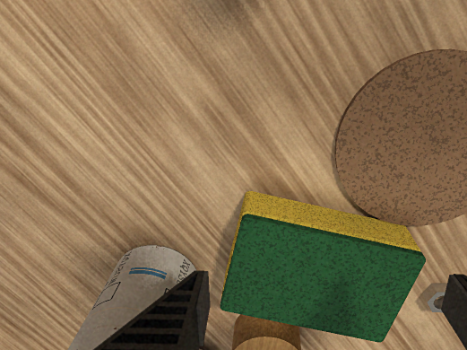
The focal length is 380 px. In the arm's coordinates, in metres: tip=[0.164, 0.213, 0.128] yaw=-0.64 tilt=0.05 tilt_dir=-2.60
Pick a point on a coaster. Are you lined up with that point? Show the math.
Coaster: pixel (431, 137)
Spot straight below the gripper: (303, 179)
Error right in the image ≈ 0.062 m
Error up in the image ≈ 0.026 m
Image right, in the arm's axes = (cos(yaw), sin(yaw)) = (cos(-0.64), sin(-0.64)) = (0.802, -0.597)
Image up, in the arm's axes = (-sin(yaw), cos(yaw)) = (0.597, 0.802)
Move = error right × image right + error up × image up = 0.062 × (0.802, -0.597) + 0.026 × (0.597, 0.802) = (0.065, -0.016) m
Goal = tip + move = (0.164, 0.213) + (0.065, -0.016) = (0.229, 0.197) m
Distance to move = √(0.065² + (-0.016)²) = 0.067 m
Lined up (within 0.02 m)? 0.067 ≥ 0.02, so no
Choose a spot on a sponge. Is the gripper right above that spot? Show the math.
Sponge: pixel (319, 267)
Spot straight below the gripper: (303, 179)
Error right in the image ≈ 0.007 m
Error up in the image ≈ -0.035 m
Image right, in the arm's axes = (cos(yaw), sin(yaw)) = (cos(-0.64), sin(-0.64)) = (0.802, -0.597)
Image up, in the arm's axes = (-sin(yaw), cos(yaw)) = (0.597, 0.802)
Move = error right × image right + error up × image up = 0.007 × (0.802, -0.597) + (-0.035) × (0.597, 0.802) = (-0.015, -0.032) m
Goal = tip + move = (0.164, 0.213) + (-0.015, -0.032) = (0.149, 0.181) m
Distance to move = √((-0.015)² + (-0.032)²) = 0.035 m
Lined up (within 0.02 m)? 0.035 ≥ 0.02, so no
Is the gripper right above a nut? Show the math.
Nut: pixel (433, 293)
Spot straight below the gripper: (303, 179)
Error right in the image ≈ 0.082 m
Error up in the image ≈ -0.071 m
Image right, in the arm's axes = (cos(yaw), sin(yaw)) = (cos(-0.64), sin(-0.64)) = (0.802, -0.597)
Image up, in the arm's axes = (-sin(yaw), cos(yaw)) = (0.597, 0.802)
Move = error right × image right + error up × image up = 0.082 × (0.802, -0.597) + (-0.071) × (0.597, 0.802) = (0.023, -0.106) m
Goal = tip + move = (0.164, 0.213) + (0.023, -0.106) = (0.187, 0.107) m
Distance to move = √(0.023² + (-0.106)²) = 0.108 m
Lined up (within 0.02 m)? 0.108 ≥ 0.02, so no
